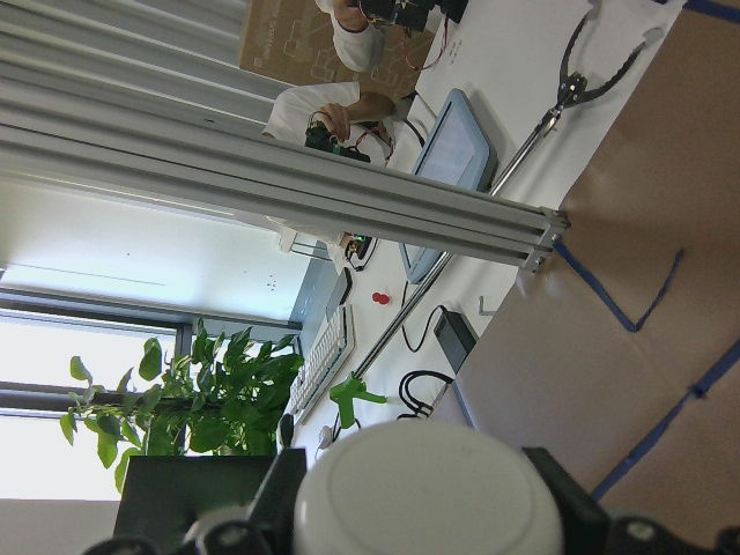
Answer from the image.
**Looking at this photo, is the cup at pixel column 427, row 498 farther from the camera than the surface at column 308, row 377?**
nope

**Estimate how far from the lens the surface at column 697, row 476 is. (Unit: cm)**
about 39.6 centimeters

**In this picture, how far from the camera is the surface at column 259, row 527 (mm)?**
about 112 millimeters

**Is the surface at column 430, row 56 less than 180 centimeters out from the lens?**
yep

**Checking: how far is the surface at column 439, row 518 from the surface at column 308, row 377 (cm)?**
about 141.2 centimeters

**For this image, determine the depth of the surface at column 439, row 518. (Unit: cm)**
about 11.0 centimeters

